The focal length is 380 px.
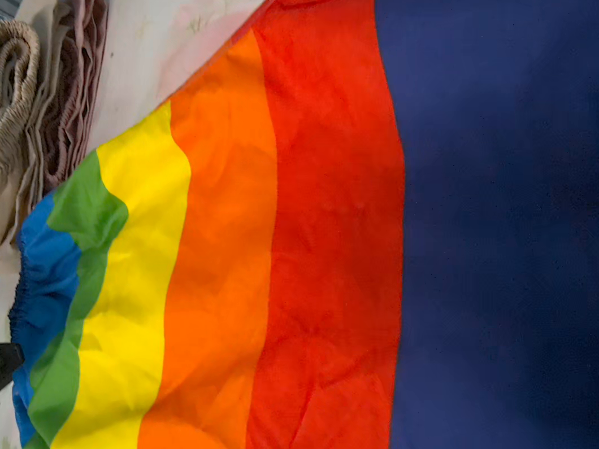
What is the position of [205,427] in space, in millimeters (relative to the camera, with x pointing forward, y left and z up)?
(182, 48, -98)

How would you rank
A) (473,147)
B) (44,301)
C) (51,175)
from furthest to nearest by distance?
(51,175)
(44,301)
(473,147)

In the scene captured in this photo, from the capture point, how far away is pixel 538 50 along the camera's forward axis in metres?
0.14

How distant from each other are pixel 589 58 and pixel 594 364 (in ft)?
0.28

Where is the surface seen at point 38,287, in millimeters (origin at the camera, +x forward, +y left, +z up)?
(285, 215, -48)

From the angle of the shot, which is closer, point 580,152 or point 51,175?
point 580,152

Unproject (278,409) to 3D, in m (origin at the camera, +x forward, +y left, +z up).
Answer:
(0.169, 0.010, -0.080)

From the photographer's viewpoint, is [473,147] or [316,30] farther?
[316,30]

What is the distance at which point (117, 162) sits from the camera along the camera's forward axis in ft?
0.82

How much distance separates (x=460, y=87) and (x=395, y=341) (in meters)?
0.09

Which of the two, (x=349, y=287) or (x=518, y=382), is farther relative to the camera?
(x=349, y=287)

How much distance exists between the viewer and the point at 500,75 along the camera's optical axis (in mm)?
145

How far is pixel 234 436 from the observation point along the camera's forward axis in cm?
17.4

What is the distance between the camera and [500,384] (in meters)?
0.13

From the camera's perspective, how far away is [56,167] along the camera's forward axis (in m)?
0.39

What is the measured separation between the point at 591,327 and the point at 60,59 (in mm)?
504

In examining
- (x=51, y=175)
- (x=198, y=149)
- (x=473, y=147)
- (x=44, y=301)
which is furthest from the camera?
(x=51, y=175)

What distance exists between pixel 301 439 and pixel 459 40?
15.9 cm

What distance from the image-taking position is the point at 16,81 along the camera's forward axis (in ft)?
1.19

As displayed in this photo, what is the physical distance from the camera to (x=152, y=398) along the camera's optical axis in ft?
0.66

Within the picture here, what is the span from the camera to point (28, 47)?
14.87 inches

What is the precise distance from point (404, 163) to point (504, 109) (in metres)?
0.04

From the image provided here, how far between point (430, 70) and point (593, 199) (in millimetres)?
69
